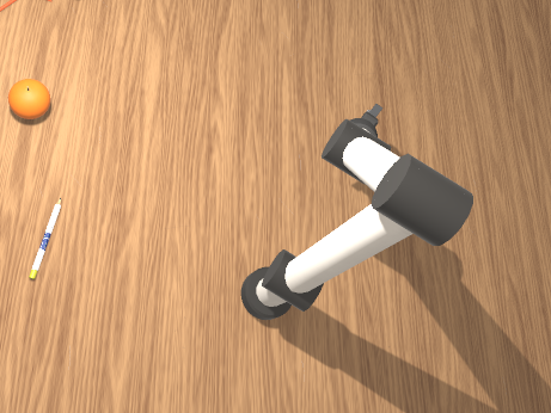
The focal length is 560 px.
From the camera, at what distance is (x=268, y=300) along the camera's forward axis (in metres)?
0.910

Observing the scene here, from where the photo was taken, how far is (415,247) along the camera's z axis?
110.8cm

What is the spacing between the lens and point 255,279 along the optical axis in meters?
0.945

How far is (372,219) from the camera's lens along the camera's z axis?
0.610 metres

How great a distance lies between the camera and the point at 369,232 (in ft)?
2.035

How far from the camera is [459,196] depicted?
553 millimetres

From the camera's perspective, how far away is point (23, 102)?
877 mm
